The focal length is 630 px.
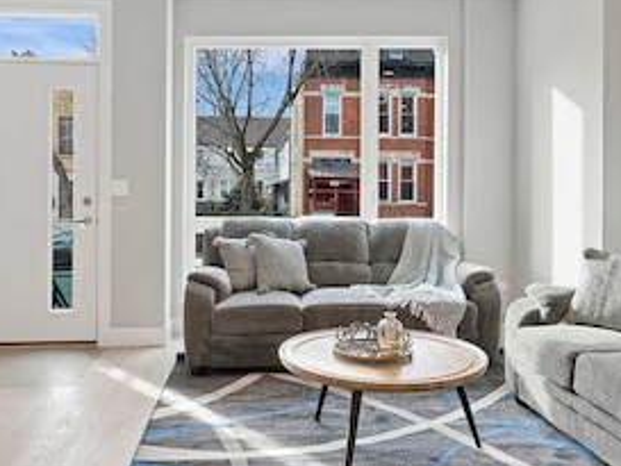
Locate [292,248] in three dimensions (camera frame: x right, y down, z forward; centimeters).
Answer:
(-16, 10, 449)

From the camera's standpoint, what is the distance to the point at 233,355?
12.9 feet

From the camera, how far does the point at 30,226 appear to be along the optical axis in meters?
4.22

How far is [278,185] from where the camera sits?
17.2 feet

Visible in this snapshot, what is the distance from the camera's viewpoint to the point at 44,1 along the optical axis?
4.13 m

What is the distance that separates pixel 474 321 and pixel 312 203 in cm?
159

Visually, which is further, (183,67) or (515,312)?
(183,67)

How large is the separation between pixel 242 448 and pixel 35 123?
2713 mm

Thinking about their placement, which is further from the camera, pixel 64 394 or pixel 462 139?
pixel 462 139

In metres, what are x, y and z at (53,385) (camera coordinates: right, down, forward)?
(-1.49, 0.89, 3.51)

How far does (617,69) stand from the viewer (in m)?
4.16

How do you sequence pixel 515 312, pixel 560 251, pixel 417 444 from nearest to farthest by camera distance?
pixel 417 444 → pixel 515 312 → pixel 560 251

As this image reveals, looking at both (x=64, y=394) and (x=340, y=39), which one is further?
(x=340, y=39)

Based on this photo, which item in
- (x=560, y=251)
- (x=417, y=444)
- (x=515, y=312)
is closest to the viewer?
(x=417, y=444)

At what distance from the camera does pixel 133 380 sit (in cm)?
369

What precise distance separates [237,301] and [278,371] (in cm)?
49

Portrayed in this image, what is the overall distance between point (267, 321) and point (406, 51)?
263 cm

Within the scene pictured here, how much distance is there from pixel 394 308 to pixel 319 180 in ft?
4.85

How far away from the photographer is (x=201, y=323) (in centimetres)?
388

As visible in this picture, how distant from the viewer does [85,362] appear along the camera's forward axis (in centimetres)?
399

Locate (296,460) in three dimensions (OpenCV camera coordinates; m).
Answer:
(-0.08, 0.95, 2.78)

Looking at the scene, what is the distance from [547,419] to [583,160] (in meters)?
1.76

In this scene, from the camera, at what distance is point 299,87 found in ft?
17.1
